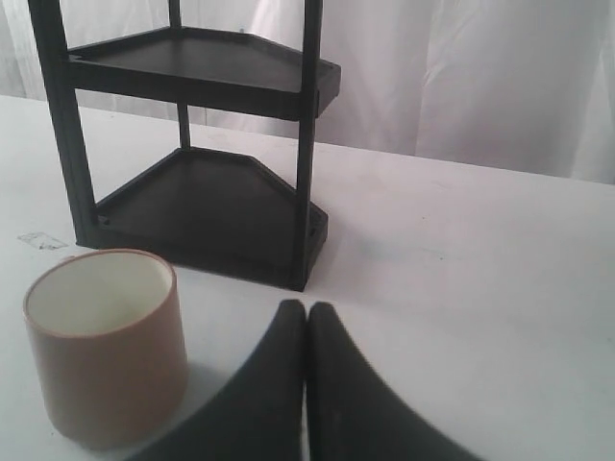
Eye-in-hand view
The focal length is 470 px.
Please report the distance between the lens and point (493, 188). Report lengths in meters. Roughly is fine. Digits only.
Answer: 0.62
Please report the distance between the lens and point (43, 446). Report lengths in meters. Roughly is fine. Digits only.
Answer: 0.28
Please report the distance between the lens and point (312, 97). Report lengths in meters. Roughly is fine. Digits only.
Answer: 0.34
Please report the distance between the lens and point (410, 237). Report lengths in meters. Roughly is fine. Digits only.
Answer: 0.50
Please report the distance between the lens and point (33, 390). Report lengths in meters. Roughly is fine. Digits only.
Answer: 0.32
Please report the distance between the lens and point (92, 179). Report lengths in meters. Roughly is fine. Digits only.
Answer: 0.60
